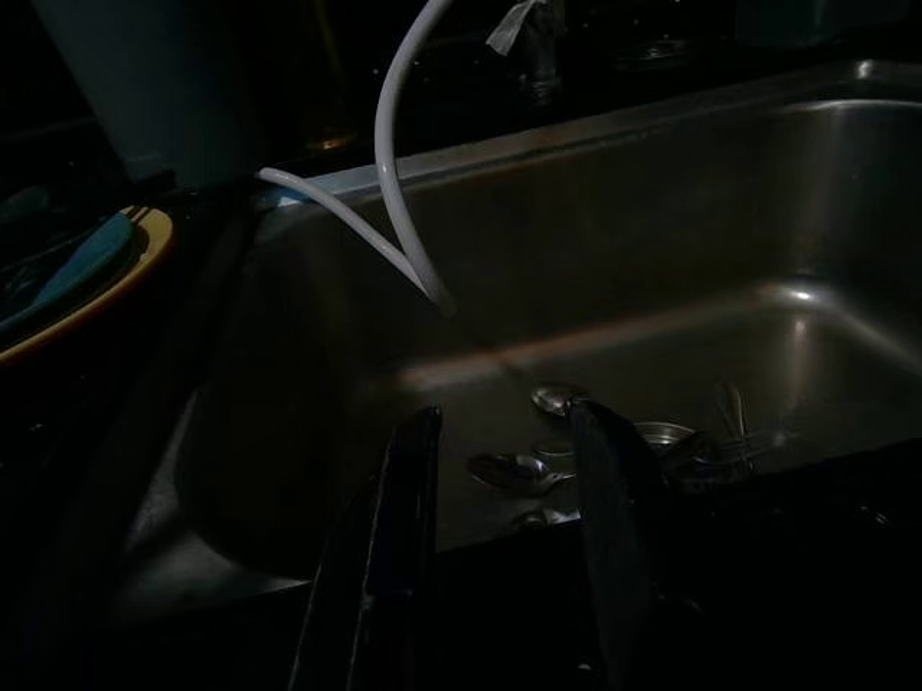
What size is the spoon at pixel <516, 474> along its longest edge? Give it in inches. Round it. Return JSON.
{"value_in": 3}

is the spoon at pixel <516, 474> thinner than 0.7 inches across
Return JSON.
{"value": false}

